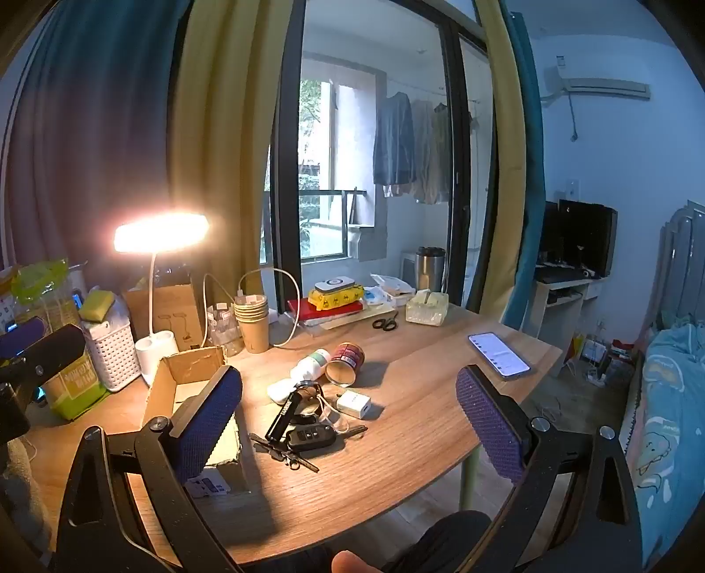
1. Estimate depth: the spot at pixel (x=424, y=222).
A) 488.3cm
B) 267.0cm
B
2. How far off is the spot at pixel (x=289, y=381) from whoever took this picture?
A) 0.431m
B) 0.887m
A
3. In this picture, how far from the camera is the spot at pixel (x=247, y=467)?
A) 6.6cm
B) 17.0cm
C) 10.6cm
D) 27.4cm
D
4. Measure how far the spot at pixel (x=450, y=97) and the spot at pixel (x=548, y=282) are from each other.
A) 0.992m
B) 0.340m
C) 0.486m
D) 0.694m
A
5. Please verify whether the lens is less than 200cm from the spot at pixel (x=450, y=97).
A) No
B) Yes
B
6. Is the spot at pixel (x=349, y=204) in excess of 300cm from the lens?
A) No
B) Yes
A
